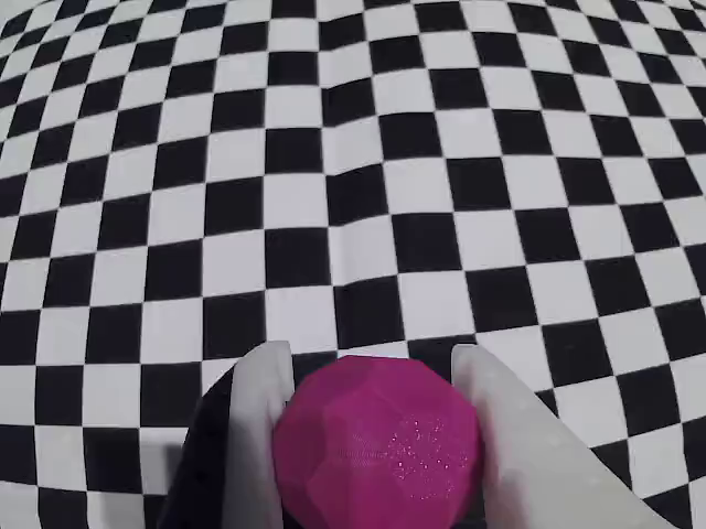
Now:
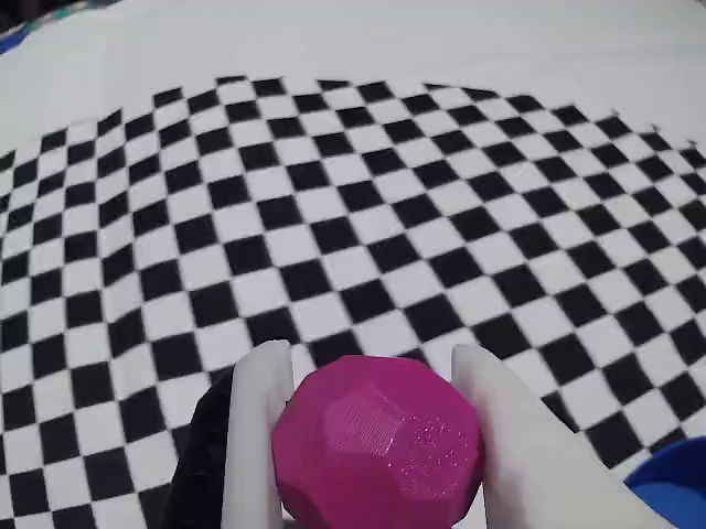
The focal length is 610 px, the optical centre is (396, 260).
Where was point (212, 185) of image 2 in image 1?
[476, 39]
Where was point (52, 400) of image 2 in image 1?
[226, 269]
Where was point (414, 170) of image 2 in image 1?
[691, 91]
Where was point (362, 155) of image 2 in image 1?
[640, 57]
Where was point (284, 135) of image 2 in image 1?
[557, 6]
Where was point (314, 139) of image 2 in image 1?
[590, 22]
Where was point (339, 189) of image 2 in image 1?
[619, 85]
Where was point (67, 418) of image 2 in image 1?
[248, 297]
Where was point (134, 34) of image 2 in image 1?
out of view
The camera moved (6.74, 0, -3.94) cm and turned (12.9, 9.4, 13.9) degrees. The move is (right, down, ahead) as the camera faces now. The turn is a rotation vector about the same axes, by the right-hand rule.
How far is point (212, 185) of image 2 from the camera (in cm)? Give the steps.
In image 1: (476, 39)
Lens distortion: too large to triangulate
Estimated depth: about 28.2 cm
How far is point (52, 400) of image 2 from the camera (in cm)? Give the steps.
In image 1: (226, 269)
Lens distortion: too large to triangulate
Estimated depth: about 20.3 cm
